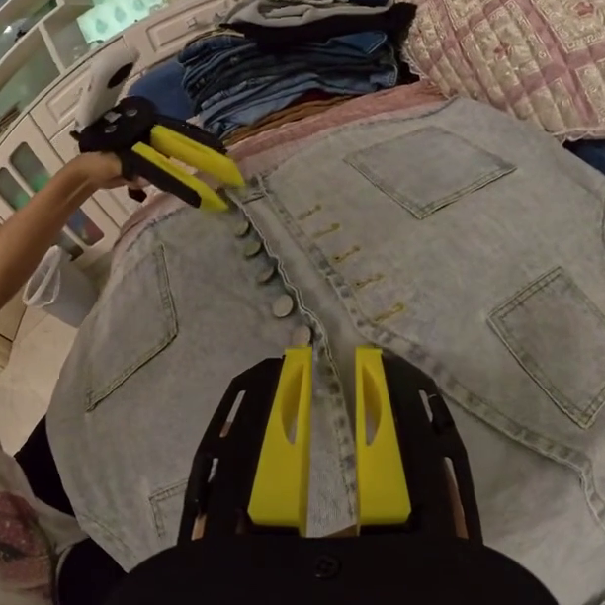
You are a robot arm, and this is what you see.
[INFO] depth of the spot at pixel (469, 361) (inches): 13.4
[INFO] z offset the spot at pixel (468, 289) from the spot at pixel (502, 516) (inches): 7.1
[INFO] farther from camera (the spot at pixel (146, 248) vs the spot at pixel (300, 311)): spot at pixel (146, 248)
